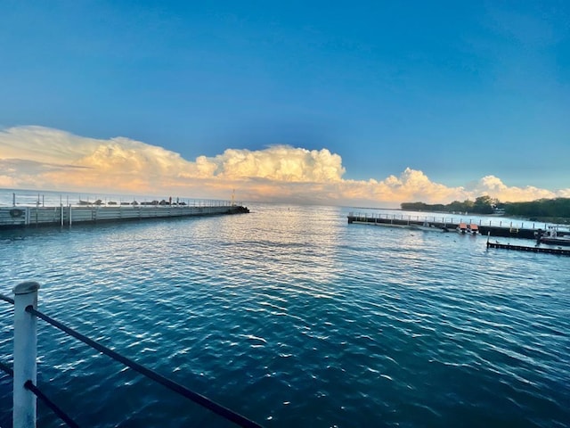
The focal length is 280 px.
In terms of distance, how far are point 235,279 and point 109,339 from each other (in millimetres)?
8701

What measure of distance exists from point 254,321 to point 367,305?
591cm

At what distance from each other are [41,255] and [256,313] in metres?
19.0

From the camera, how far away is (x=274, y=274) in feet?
64.7

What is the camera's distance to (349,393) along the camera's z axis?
24.6 ft

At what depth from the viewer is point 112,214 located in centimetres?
4850

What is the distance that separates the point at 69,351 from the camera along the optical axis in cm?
871

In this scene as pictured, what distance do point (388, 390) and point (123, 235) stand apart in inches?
1359

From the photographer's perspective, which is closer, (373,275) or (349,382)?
(349,382)

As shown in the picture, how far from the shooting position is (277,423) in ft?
21.2

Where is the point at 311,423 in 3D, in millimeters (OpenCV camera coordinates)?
(614, 4885, 6484)

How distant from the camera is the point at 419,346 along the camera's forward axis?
10.1 m

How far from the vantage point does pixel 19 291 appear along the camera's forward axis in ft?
8.53

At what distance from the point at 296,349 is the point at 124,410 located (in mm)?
5162

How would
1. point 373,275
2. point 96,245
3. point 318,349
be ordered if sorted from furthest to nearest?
point 96,245
point 373,275
point 318,349

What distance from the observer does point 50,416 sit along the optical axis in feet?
20.8

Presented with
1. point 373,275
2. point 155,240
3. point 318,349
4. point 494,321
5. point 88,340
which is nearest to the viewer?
point 88,340

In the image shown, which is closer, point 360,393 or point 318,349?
point 360,393

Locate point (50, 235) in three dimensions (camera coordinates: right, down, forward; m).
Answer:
(-25.47, 2.37, 30.09)

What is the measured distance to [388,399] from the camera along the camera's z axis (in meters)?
7.36

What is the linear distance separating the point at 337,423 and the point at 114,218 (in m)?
52.7

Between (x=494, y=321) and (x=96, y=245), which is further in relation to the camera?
(x=96, y=245)

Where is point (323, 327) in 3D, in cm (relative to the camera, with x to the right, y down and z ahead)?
(158, 462, 1127)
